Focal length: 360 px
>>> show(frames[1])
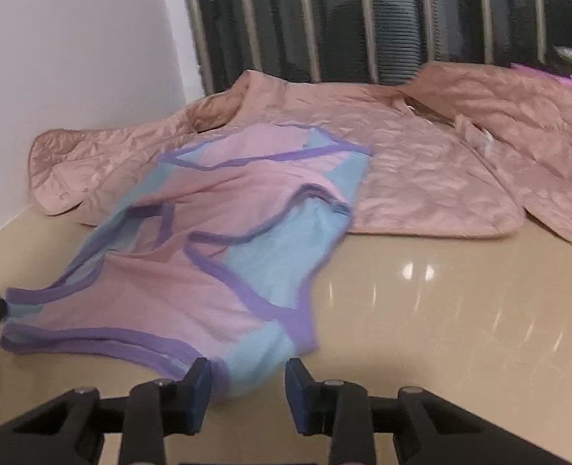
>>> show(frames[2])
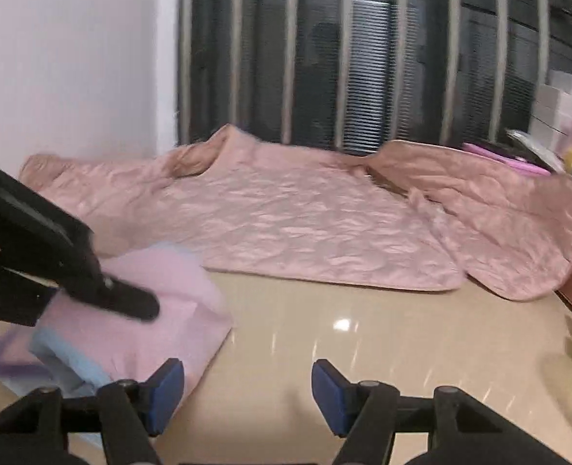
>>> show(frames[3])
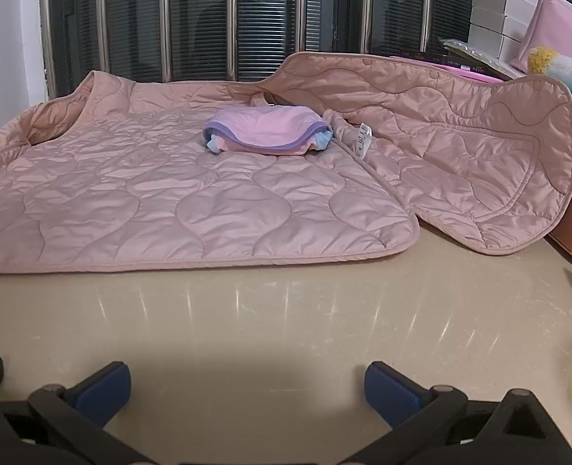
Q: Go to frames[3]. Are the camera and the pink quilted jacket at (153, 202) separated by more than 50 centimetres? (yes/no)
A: No
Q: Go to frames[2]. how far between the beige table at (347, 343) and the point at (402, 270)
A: 14.8 centimetres
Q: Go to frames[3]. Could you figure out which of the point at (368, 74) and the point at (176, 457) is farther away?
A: The point at (368, 74)
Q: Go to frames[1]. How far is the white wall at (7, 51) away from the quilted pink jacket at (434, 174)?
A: 68.8 centimetres
